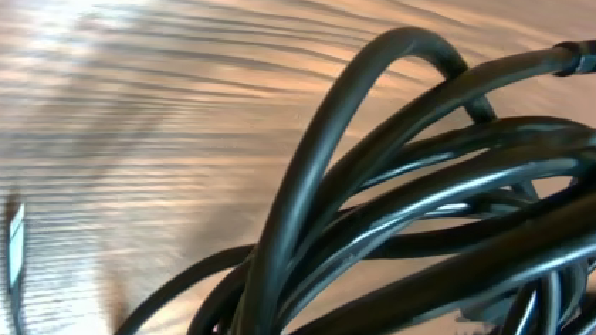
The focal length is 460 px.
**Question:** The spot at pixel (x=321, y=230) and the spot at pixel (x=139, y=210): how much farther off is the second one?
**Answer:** About 11.4 cm

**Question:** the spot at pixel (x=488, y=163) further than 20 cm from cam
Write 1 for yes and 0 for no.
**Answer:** 0

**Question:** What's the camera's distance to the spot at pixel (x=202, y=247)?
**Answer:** About 22.4 cm

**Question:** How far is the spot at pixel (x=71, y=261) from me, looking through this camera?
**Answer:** About 19.0 cm

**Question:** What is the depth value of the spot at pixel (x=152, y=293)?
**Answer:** About 21.0 cm

